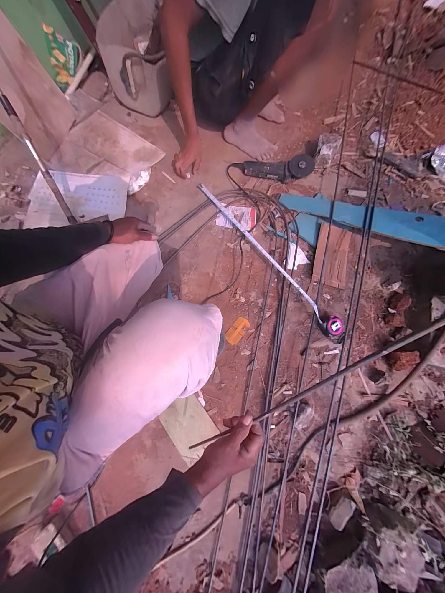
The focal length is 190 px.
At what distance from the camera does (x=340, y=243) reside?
0.749 meters

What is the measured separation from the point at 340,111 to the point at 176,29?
0.815 metres

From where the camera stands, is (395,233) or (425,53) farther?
(425,53)

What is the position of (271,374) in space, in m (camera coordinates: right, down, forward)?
(0.169, 0.270, 0.654)

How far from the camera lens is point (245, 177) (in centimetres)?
85.3

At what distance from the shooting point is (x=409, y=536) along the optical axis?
1.591ft

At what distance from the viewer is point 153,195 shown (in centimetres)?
81.5

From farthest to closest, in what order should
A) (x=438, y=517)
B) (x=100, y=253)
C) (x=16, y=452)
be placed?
(x=438, y=517), (x=100, y=253), (x=16, y=452)

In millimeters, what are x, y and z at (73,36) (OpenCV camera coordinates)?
(-642, -1122, 811)

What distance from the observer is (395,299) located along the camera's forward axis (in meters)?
0.695

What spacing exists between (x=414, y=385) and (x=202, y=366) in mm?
798

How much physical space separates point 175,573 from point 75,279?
32.42 inches

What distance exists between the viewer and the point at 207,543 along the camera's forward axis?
1.753 ft

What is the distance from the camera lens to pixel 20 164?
0.821 m

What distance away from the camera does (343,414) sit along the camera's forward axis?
628 mm

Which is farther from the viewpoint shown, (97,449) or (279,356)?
(279,356)

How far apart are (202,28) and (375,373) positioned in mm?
1177

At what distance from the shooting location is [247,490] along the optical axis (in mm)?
564

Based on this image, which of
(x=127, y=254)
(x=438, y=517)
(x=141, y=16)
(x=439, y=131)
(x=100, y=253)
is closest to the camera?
(x=100, y=253)

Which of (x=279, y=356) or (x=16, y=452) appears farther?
(x=279, y=356)

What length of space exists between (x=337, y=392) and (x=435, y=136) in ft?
4.116

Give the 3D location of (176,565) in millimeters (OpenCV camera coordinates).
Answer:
(-125, 741, 519)

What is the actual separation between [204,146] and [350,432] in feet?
4.161
